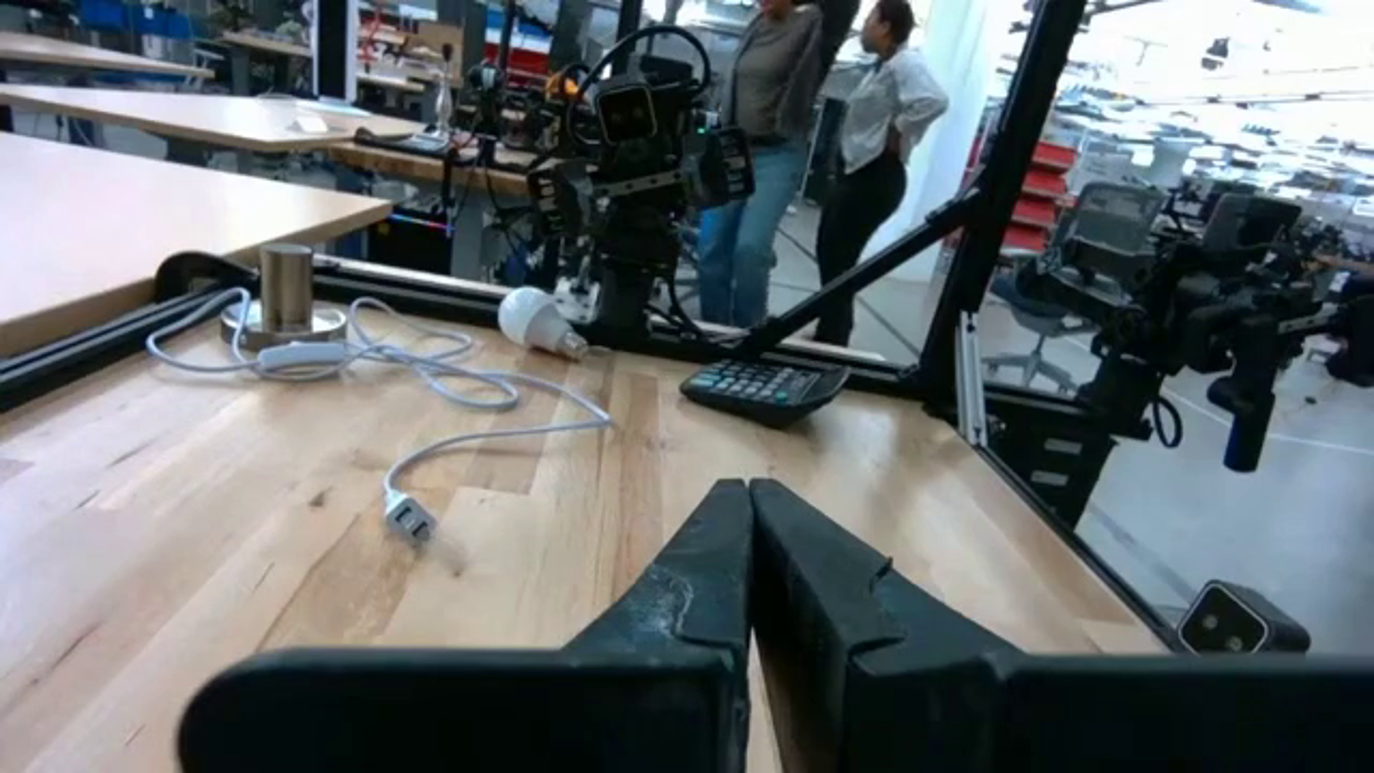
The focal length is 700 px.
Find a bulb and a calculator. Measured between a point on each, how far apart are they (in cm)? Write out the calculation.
Bulb: pixel (531, 321), depth ≈ 69.6 cm
Calculator: pixel (765, 394), depth ≈ 65.4 cm
Offset in the image plane ≈ 24.1 cm
Depth offset = 69.6 − 65.4 = 4.2 cm
Total distance = √(offset in the image plane² + depth offset²) = √(24.1² + 4.2²) = 24.5 cm
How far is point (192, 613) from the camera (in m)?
0.31
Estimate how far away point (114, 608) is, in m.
0.30
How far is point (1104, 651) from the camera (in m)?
0.42
